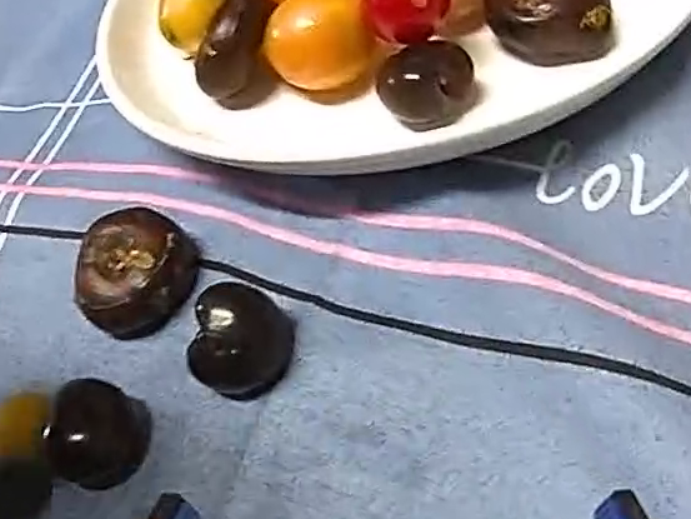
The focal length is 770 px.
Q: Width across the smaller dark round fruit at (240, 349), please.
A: ~2.8 centimetres.
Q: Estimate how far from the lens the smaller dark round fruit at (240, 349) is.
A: ~21.2 centimetres.
